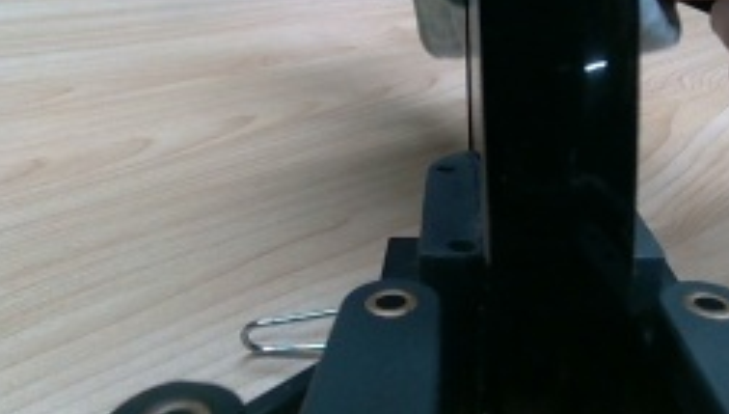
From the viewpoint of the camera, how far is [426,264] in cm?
8.3

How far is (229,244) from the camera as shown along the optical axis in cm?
24.4

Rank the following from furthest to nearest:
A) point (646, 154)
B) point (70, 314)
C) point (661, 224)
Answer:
point (646, 154), point (661, 224), point (70, 314)

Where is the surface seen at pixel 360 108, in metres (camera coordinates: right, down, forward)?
(-0.001, -0.053, 0.336)

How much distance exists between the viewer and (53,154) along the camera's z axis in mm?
282

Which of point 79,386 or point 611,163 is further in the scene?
point 79,386

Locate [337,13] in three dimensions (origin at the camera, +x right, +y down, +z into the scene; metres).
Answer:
(-0.019, -0.140, 0.449)

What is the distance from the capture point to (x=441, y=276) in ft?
0.272

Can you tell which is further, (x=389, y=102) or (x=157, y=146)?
(x=389, y=102)

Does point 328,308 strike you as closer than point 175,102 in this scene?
Yes

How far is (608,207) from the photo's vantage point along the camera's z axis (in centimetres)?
6.4

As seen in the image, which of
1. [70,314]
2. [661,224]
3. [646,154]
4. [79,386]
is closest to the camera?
[79,386]

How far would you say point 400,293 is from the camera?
0.252ft

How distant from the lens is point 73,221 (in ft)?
0.814

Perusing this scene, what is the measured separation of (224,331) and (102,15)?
27.6 cm

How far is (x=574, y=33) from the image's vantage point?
0.059 m

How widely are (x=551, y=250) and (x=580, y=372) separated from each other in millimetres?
15

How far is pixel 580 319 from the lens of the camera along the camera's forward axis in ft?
0.224

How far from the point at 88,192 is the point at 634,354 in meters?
0.235

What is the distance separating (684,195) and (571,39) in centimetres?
27.1

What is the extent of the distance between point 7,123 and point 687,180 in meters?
0.324

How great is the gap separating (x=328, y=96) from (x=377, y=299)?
27.9cm

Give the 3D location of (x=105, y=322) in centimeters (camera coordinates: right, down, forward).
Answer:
(-8.0, 3.6, 21.1)
